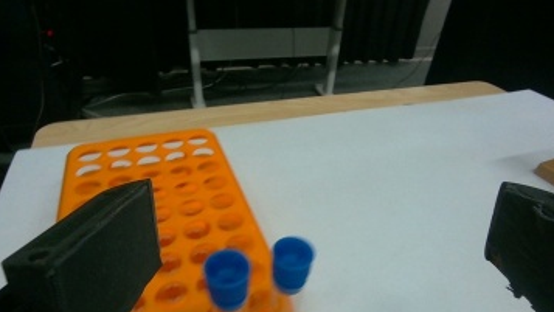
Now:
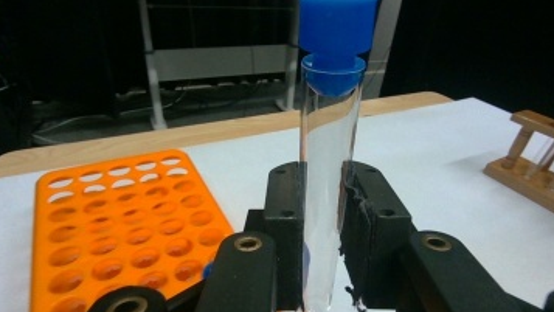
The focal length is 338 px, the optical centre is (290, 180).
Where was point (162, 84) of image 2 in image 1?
[203, 64]
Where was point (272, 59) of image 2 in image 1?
[314, 42]
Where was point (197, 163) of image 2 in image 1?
[224, 144]
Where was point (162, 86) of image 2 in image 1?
[203, 66]
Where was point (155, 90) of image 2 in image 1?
[197, 70]
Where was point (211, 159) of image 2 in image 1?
[240, 140]
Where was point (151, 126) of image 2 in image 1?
[190, 105]
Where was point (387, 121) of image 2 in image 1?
[429, 111]
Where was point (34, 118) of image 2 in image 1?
[84, 93]
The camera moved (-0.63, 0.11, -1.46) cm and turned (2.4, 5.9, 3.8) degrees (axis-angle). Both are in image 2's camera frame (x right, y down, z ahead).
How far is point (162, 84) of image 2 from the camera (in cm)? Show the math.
Same point in image 1: (203, 64)
Lens distortion: small
Without the rotation = (203, 64) rotated by (-2.4, -5.9, -3.8) degrees = (159, 83)
Parallax in x = 159 - 162 = -3 px, too small to triangulate
Estimated depth: about 208.5 cm
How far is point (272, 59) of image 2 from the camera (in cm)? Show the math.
Same point in image 1: (314, 42)
Lens distortion: small
Without the rotation = (314, 42) rotated by (-2.4, -5.9, -3.8) degrees = (270, 58)
Parallax in x = 270 - 272 = -2 px, too small to triangulate
Estimated depth: about 185.2 cm
